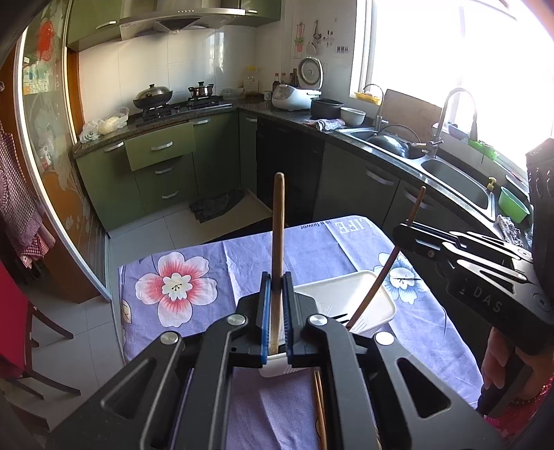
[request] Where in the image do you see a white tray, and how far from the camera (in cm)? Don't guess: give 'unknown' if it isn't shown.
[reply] (346, 294), 20.5 cm
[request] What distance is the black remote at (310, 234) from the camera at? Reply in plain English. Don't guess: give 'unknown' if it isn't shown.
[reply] unknown
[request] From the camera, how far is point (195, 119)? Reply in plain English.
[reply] It's 129.6 cm away.
